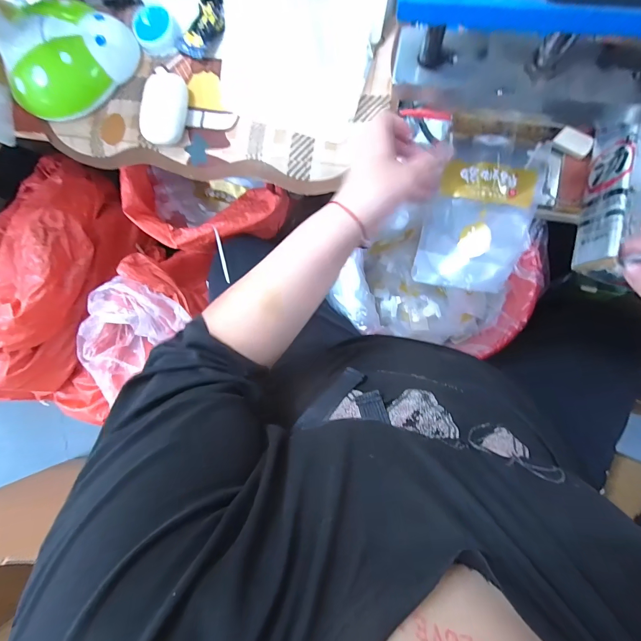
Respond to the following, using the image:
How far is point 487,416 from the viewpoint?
32.6 cm

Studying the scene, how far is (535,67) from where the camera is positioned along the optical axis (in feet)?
0.86

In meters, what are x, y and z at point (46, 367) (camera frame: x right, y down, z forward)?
(-0.606, 0.104, 0.736)

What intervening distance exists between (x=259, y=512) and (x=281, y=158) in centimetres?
41.6

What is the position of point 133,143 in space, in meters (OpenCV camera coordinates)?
(-0.262, -0.249, 0.467)

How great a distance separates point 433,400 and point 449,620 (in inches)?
7.28

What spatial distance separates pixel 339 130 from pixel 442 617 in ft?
1.58

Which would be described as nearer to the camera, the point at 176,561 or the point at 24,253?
the point at 176,561

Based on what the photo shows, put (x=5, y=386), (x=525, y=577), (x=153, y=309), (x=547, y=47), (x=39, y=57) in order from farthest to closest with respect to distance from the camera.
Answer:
(x=5, y=386) > (x=153, y=309) > (x=39, y=57) > (x=547, y=47) > (x=525, y=577)

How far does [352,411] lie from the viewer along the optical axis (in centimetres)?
33.3

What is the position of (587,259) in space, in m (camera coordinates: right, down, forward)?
(0.296, -0.068, 0.370)

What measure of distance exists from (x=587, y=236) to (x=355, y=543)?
0.40m

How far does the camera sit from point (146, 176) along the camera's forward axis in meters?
0.61

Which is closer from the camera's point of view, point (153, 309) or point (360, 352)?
point (360, 352)

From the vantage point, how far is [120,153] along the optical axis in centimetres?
48.2

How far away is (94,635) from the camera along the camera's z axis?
127 millimetres

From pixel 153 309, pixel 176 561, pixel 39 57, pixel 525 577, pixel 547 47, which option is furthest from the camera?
pixel 153 309

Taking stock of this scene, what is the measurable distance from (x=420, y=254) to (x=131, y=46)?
49.5 centimetres

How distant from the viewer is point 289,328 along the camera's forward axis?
1.153ft

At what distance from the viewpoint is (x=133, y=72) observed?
47.2cm

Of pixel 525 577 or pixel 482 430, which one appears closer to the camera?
pixel 525 577

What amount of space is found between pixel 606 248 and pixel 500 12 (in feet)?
0.87

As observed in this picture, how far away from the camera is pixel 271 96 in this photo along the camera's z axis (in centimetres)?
45.0
